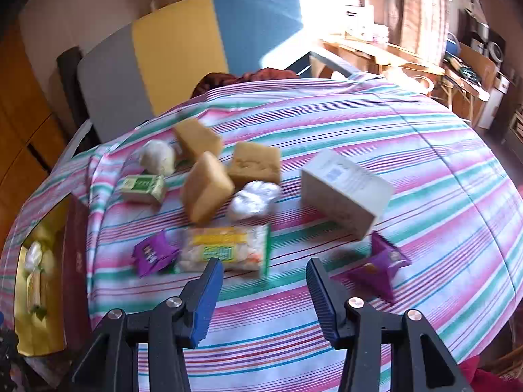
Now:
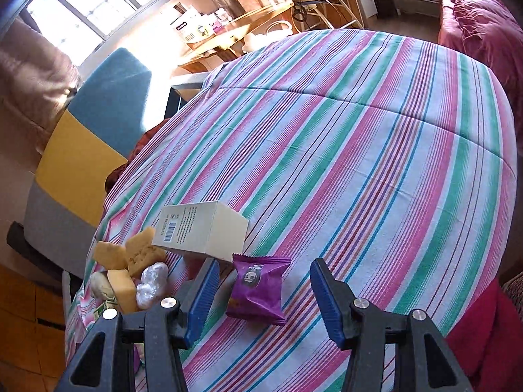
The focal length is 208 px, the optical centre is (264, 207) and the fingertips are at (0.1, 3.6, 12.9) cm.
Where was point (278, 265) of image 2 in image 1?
[405, 259]
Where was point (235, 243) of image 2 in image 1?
[374, 223]
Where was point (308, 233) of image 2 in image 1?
[419, 252]
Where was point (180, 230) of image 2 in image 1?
[349, 181]
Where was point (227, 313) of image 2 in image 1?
[349, 271]
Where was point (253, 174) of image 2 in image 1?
[393, 183]
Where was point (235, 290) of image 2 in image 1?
[380, 259]
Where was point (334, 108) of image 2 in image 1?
[455, 187]
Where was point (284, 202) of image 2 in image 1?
[409, 222]
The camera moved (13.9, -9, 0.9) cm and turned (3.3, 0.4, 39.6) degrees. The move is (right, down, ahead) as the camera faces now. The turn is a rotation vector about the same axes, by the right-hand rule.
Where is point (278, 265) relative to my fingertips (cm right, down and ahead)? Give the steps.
Match in image 1: (405, 259)
Lens distortion: too large to triangulate
Estimated depth ≈ 16.5 cm
Right of the camera = (x − centre x) × depth ÷ focal length = (278 − 264) × 16.5 ÷ 208 = 1.1 cm
Down from the camera = (y − centre y) × depth ÷ focal length = (265 − 207) × 16.5 ÷ 208 = 4.6 cm
From the fingertips = (right, down, depth) − fingertips = (1.1, 4.6, 16.5) − (0.1, 3.6, 12.9) = (1.0, 1.0, 3.6) cm
Between the fingers? no
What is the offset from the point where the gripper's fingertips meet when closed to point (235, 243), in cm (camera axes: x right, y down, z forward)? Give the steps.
Match in image 1: (374, 223)
Lens distortion: too large to triangulate
Estimated depth ≈ 20.4 cm
Right of the camera = (x − centre x) × depth ÷ focal length = (235 − 264) × 20.4 ÷ 208 = -2.8 cm
Down from the camera = (y − centre y) × depth ÷ focal length = (243 − 207) × 20.4 ÷ 208 = 3.5 cm
From the fingertips = (right, down, depth) − fingertips = (-2.8, 3.5, 20.4) − (0.1, 3.6, 12.9) = (-2.9, -0.1, 7.5) cm
Between the fingers? no
